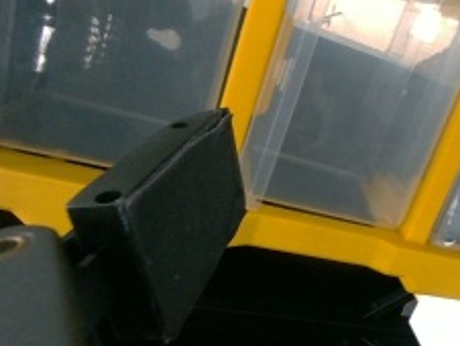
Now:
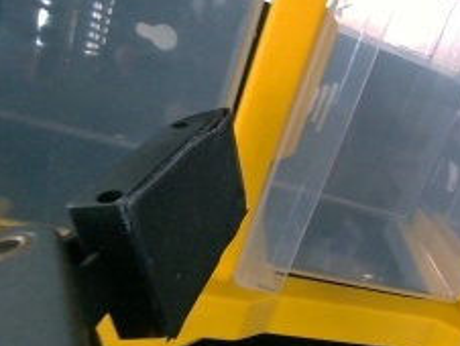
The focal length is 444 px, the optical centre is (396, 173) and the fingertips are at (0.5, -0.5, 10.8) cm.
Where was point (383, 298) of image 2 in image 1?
[338, 223]
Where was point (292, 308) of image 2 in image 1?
[268, 226]
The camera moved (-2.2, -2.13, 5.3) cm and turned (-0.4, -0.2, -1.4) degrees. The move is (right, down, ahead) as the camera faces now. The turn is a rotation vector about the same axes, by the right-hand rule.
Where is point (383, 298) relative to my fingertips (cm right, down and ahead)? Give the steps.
Match in image 1: (338, 223)
Lens distortion: small
Without the rotation = (338, 223) rotated by (0.4, 0.2, 1.4) degrees = (338, 218)
Parallax in y = 218 − 298 = -80 px
Pixels from centre = 218 − 173 = 45 px
Depth = (focal length × move down − pixels from centre × move ahead) / parallax = (444 × (-2.13) − 45 × 5.3) / (-80) = (-945.72 − 238.5) / (-80) = -1184.22 / (-80) = 14.8 cm
Right of the camera = (x − centre x) × depth / focal length = (383 − 396) × 14.8 / 444 = -0.4 cm
Down from the camera = (y − centre y) × depth / focal length = (298 − 173) × 14.8 / 444 = 4.2 cm
Offset = (right, down, depth) − fingertips = (-0.4, 4.2, 14.8) − (0.5, -0.5, 10.8) = (-0.9, 4.7, 4.0) cm
Between the fingers? no
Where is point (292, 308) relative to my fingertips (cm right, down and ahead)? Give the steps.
Match in image 1: (268, 226)
Lens distortion: small
Without the rotation = (268, 226) rotated by (0.4, 0.2, 1.4) degrees = (269, 220)
Parallax in y = 220 − 308 = -88 px
Pixels from centre = 220 − 173 = 47 px
Depth = (focal length × move down − pixels from centre × move ahead) / parallax = (444 × (-2.13) − 47 × 5.3) / (-88) = (-945.72 − 249.1) / (-88) = -1194.82 / (-88) = 13.6 cm
Right of the camera = (x − centre x) × depth / focal length = (292 − 396) × 13.6 / 444 = -3.2 cm
Down from the camera = (y − centre y) × depth / focal length = (308 − 173) × 13.6 / 444 = 4.1 cm
Offset = (right, down, depth) − fingertips = (-3.2, 4.1, 13.6) − (0.5, -0.5, 10.8) = (-3.7, 4.6, 2.8) cm
Between the fingers? no
